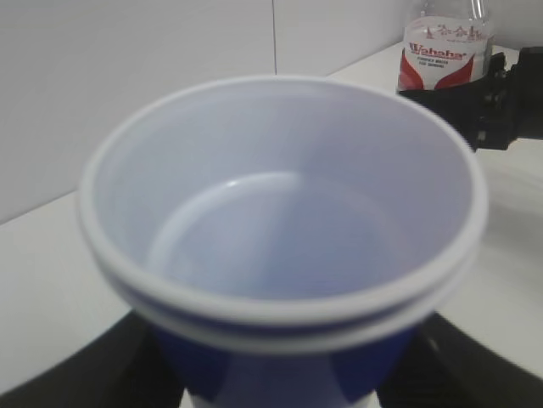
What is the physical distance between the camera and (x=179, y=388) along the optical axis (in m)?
0.101

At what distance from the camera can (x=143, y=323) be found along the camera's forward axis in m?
0.087

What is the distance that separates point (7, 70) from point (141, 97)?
0.406 ft

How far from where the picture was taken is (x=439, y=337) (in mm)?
82

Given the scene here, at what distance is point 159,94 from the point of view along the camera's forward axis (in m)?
0.456

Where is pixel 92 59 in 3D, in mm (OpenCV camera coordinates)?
(-167, -122, 393)

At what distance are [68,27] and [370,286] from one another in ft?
1.208

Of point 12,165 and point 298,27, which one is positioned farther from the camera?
point 298,27

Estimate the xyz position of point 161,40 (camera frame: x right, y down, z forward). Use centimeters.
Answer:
(-11.3, -15.4, 43.2)

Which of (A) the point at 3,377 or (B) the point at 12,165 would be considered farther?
(B) the point at 12,165

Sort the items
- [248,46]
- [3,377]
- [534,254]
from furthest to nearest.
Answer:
[248,46], [534,254], [3,377]

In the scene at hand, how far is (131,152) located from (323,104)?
0.050m

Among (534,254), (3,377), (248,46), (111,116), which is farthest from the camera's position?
(248,46)

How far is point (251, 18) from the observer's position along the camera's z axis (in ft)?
1.633

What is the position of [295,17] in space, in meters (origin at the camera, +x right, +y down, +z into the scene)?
(0.031, -0.224, 0.545)

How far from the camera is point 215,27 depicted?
470mm

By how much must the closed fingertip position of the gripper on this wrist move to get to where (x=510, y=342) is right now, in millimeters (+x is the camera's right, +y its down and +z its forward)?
(161, 72, 167)

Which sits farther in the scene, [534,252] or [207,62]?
[207,62]

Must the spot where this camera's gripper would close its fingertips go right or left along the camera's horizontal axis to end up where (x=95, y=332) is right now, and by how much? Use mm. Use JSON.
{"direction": "left", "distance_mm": 132}

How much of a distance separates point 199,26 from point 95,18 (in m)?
0.113

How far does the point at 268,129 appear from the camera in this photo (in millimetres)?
111

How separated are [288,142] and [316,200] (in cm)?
1.8

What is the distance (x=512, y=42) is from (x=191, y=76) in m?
0.543

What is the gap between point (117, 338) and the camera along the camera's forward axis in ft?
0.270

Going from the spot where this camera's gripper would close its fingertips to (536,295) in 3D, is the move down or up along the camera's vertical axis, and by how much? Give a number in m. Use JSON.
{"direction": "down", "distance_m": 0.047}

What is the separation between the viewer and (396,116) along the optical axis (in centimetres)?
9.9

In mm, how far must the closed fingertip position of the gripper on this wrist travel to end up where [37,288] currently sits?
302
